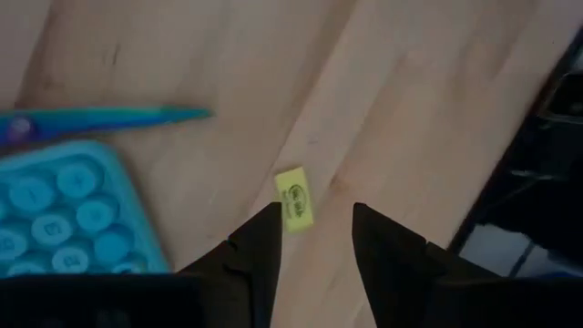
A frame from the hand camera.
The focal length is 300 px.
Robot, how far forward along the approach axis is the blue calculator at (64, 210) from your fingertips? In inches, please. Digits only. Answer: 1.4
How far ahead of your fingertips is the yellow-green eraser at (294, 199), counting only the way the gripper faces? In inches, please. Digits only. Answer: 3.9
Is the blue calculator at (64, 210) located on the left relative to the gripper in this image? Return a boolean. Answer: true
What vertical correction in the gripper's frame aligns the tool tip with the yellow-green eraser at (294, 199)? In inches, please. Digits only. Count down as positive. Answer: 1.7
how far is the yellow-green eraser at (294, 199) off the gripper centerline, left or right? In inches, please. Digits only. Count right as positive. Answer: -0.4
